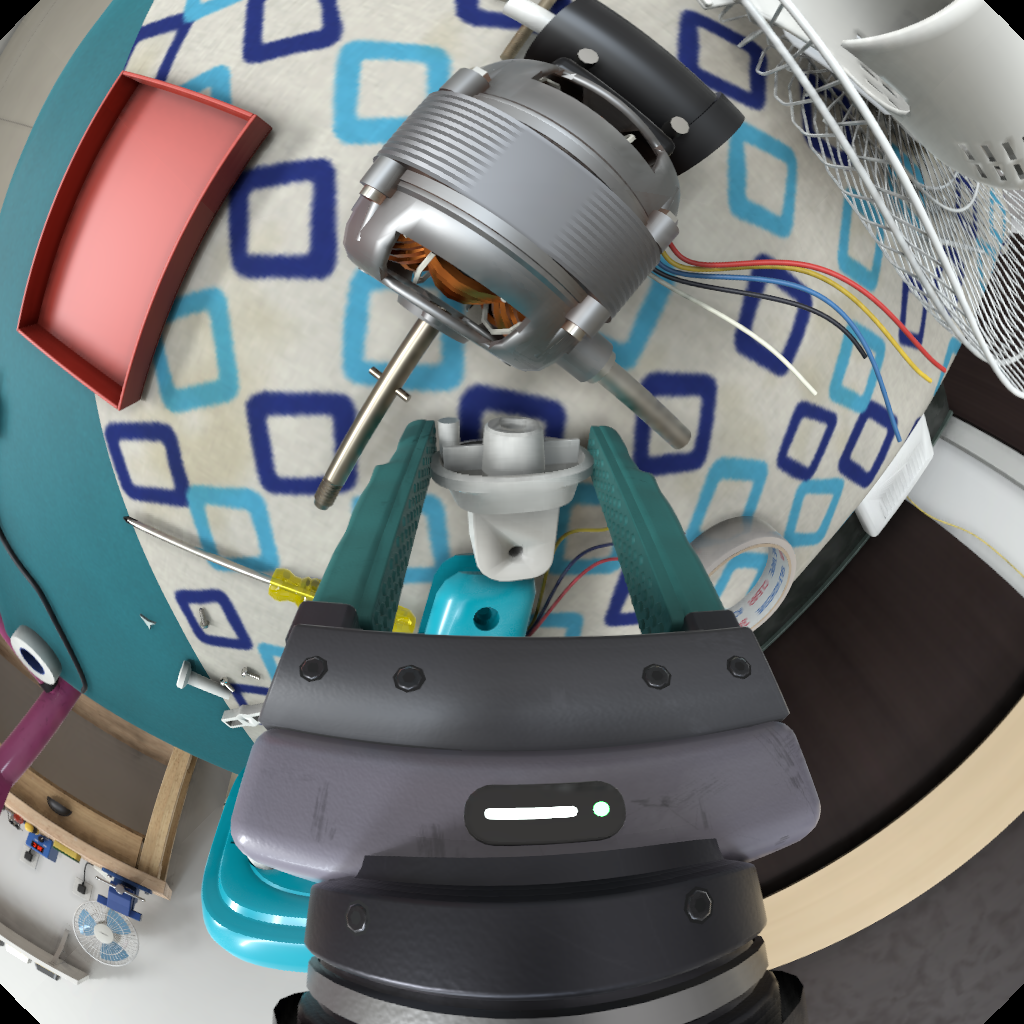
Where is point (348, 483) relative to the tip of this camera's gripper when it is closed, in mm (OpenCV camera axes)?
(-76, 15, 19)

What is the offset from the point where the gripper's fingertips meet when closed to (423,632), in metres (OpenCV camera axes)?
(-0.046, 0.090, 0.040)

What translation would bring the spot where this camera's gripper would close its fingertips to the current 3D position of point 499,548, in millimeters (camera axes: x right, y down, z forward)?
(-5, 43, -2)

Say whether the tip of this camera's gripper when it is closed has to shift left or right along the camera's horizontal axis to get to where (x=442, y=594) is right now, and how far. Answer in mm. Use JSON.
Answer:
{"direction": "left", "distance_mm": 30}

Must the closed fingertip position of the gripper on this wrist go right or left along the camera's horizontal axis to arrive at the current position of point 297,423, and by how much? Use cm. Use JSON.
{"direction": "left", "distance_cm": 9.5}

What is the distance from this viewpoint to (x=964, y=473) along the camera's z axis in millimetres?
340

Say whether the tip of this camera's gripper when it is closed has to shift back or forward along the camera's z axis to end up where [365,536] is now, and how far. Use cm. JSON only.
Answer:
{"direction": "back", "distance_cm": 6.8}

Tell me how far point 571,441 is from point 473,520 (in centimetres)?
4.7

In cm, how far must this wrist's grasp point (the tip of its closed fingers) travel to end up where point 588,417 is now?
4.2

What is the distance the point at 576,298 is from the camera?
90 millimetres

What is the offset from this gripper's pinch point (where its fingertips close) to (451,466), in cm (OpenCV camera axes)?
(-2.2, 1.2, -1.5)

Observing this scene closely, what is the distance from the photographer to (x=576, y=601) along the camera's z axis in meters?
0.240

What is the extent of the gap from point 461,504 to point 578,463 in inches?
1.91

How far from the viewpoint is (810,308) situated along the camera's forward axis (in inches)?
3.88

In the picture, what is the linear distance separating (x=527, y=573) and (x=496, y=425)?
6.3 centimetres

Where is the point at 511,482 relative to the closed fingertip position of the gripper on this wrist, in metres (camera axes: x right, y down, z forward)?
(0.000, 0.019, -0.028)

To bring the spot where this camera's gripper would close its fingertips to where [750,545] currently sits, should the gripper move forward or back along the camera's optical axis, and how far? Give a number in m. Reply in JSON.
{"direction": "forward", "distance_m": 0.041}

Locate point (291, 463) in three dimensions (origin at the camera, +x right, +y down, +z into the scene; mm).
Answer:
(-102, -22, 175)

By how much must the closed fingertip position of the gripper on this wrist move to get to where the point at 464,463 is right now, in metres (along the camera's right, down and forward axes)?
(-0.018, 0.011, -0.014)

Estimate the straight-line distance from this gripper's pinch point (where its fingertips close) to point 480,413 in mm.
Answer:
23
